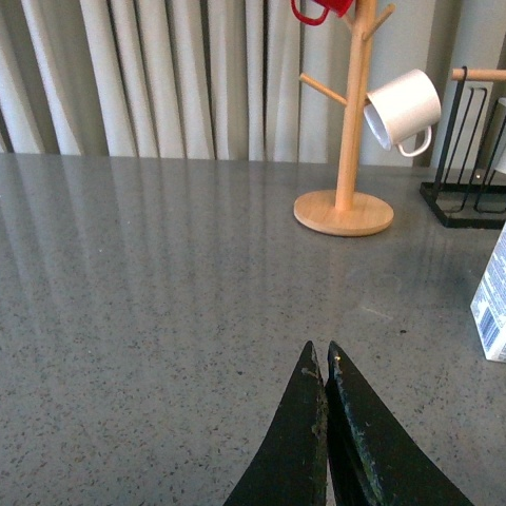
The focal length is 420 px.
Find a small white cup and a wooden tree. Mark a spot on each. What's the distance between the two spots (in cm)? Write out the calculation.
Small white cup: at (402, 111), depth: about 45.6 cm
Wooden tree: at (346, 127), depth: about 48.2 cm
Offset across the image: about 5.7 cm
Depth offset = 48.2 - 45.6 = 2.6 cm
Straight-line distance = sqrt(offset across the image^2 + depth offset^2) = sqrt(5.7^2 + 2.6^2) = 6.3 cm
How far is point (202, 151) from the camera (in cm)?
74.0
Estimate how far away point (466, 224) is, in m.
0.53
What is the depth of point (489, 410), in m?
0.28
